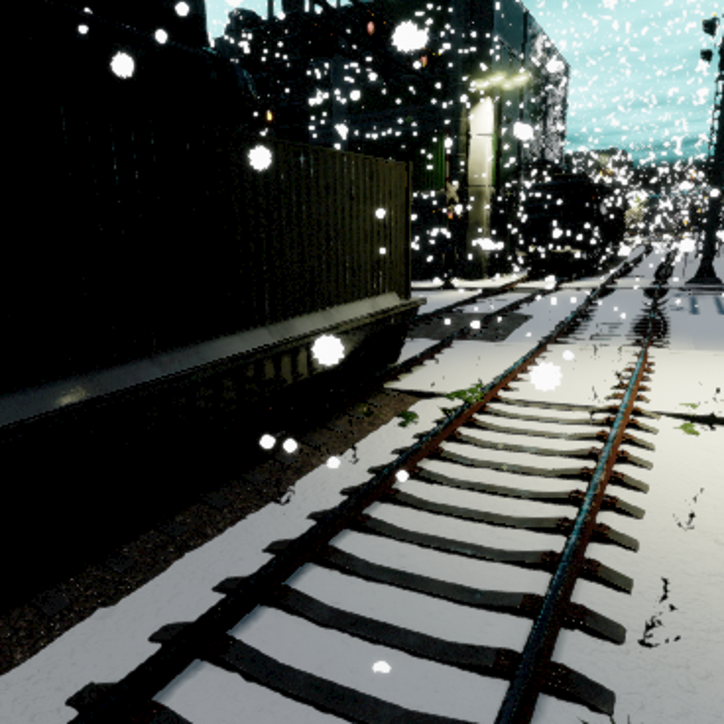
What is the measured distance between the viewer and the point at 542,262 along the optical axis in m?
35.4

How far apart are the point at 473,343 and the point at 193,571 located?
11.9m

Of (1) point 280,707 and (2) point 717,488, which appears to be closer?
(1) point 280,707

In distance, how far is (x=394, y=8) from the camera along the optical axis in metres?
35.7

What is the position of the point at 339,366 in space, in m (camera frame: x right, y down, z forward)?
(-0.46, 0.12, 11.10)

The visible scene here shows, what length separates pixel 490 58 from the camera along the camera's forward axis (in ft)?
112

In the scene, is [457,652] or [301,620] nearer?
[457,652]

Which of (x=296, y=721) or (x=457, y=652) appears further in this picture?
(x=457, y=652)

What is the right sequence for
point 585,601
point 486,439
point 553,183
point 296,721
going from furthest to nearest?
point 553,183, point 486,439, point 585,601, point 296,721

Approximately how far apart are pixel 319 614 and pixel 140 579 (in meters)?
1.84

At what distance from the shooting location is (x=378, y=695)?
3957 mm

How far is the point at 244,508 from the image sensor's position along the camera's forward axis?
6.95 m

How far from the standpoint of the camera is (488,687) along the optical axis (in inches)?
158

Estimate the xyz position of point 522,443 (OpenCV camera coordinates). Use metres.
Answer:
(2.13, 1.15, 8.89)

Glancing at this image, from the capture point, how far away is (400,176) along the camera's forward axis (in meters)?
12.6

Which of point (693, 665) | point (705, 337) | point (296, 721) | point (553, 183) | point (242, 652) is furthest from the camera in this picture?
point (553, 183)

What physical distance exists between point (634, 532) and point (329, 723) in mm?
3879

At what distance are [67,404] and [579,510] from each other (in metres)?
4.82

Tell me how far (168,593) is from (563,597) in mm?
3208

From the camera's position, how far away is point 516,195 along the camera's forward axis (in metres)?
42.5

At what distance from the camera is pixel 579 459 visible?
27.1 feet

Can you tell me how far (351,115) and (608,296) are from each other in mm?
18998

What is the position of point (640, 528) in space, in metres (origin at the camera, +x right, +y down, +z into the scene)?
(2.65, 1.64, 6.38)
